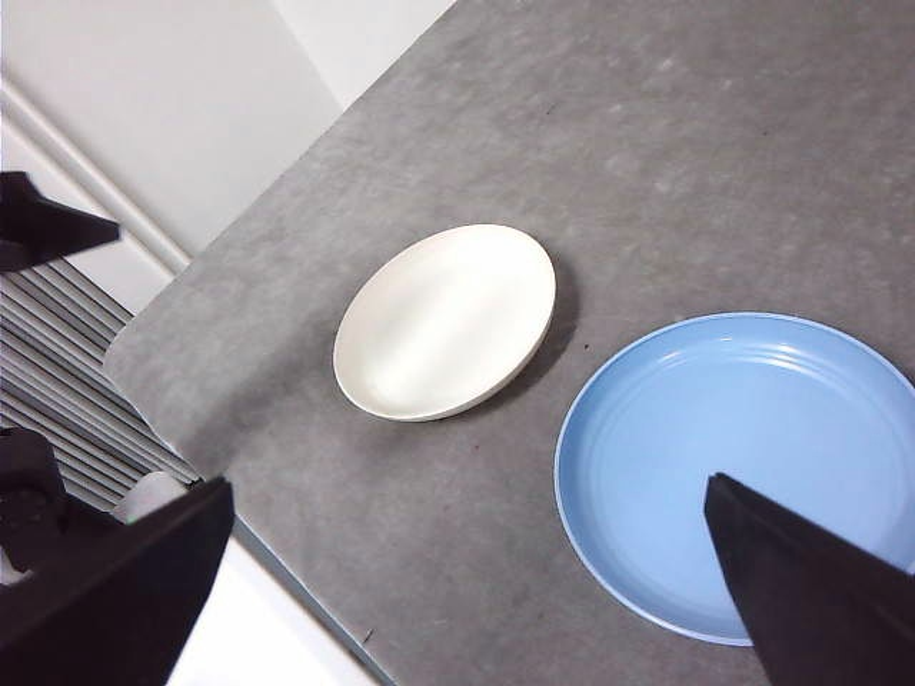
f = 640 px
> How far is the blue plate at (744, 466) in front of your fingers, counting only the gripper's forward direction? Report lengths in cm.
21.5 cm
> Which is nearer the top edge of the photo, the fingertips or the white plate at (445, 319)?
the white plate at (445, 319)
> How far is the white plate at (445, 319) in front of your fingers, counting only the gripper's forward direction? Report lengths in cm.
41.5 cm
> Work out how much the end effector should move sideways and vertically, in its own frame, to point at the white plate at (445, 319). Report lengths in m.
0.020 m left / 0.110 m down
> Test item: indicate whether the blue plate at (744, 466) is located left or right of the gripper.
right
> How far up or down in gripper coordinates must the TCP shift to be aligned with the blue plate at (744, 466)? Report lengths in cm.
12.9 cm down
